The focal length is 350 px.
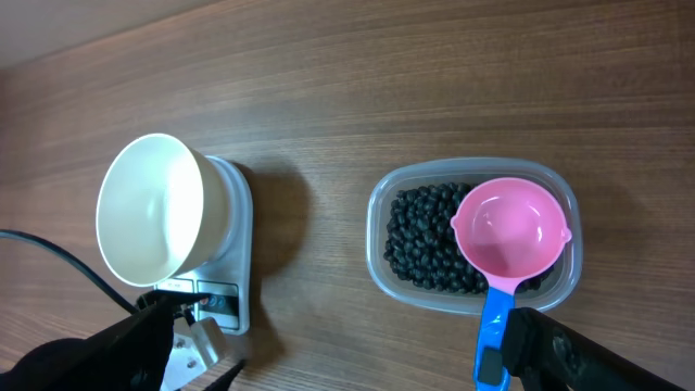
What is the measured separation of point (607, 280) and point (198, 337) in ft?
1.171

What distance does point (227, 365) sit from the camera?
433 mm

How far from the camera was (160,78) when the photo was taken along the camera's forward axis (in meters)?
0.562

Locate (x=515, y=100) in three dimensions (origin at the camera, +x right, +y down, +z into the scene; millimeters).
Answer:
(169, -93, 346)

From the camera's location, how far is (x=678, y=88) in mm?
296

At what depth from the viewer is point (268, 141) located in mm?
457

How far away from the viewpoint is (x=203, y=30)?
0.537m

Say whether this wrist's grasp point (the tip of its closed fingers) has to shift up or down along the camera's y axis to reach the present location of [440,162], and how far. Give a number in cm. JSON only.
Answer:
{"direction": "up", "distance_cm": 6.2}

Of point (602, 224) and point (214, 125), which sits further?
point (214, 125)

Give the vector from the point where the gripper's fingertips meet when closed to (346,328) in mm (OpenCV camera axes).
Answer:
(3, 109, 285)

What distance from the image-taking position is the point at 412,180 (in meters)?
0.311

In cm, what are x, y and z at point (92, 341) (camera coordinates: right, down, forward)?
(-5.0, 2.9, 7.0)

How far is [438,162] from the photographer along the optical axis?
297mm

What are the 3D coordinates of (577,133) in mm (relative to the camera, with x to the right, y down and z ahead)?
(214, -57, 320)

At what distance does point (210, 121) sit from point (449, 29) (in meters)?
0.338

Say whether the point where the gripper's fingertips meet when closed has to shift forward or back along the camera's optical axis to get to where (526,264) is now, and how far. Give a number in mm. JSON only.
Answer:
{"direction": "forward", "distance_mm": 163}

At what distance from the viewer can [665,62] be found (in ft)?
0.990

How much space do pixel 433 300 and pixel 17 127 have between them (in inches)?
34.98

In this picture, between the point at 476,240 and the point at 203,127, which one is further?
the point at 203,127

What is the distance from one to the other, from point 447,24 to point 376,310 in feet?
1.048

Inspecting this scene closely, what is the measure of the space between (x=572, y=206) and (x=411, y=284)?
13.6cm

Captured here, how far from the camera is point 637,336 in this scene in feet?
0.926

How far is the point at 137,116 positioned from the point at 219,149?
195 millimetres

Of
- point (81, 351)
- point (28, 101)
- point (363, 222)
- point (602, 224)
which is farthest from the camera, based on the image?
point (28, 101)

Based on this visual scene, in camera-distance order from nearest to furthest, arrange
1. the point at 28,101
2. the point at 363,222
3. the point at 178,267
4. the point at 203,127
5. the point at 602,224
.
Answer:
the point at 602,224
the point at 178,267
the point at 363,222
the point at 203,127
the point at 28,101

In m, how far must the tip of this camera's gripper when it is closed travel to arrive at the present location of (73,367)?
0.058

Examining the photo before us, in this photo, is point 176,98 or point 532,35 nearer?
point 532,35
